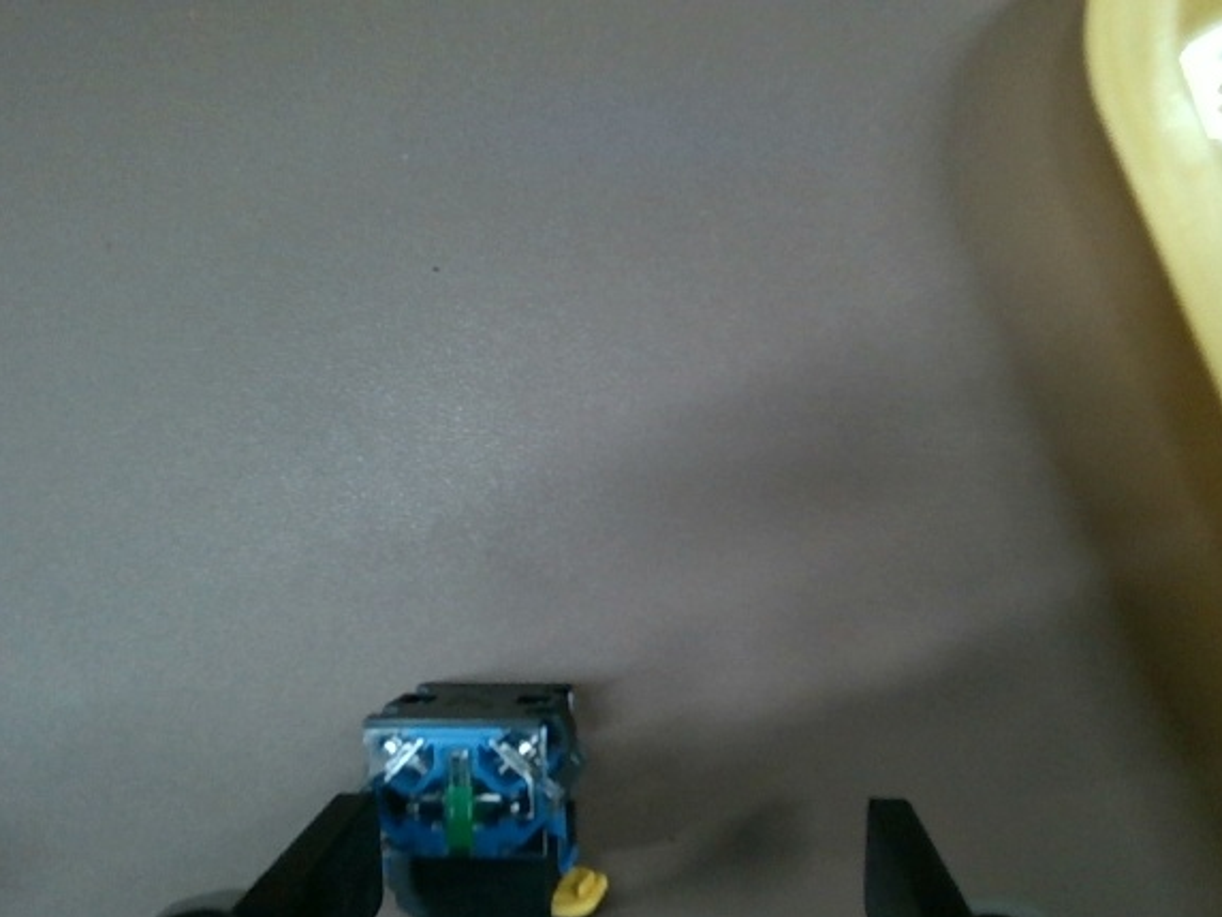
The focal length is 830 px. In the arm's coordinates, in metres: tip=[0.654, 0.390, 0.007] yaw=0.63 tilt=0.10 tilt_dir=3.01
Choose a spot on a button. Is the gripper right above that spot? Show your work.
Button: at (468, 824)
Where the gripper would land: (638, 798)
Offset right in the picture ≈ -0.026 m
Offset up in the picture ≈ 0.007 m, ignoring height (the point only appears below the landing spot because of the viewpoint)
Picture right, in the arm's axes = (cos(yaw), sin(yaw)) = (cos(0.63), sin(0.63)) = (0.808, 0.589)
Picture up, in the arm's axes = (-sin(yaw), cos(yaw)) = (-0.589, 0.808)
Move = offset right × picture right + offset up × picture up = -0.026 × (0.808, 0.589) + 0.007 × (-0.589, 0.808) = (-0.025, -0.010) m
Target = tip + move = (0.654, 0.390) + (-0.025, -0.010) = (0.629, 0.380) m
Length of the move = √((-0.025)² + (-0.010)²) = 0.027 m
Lined up (within 0.02 m)? 0.027 ≥ 0.02, so no
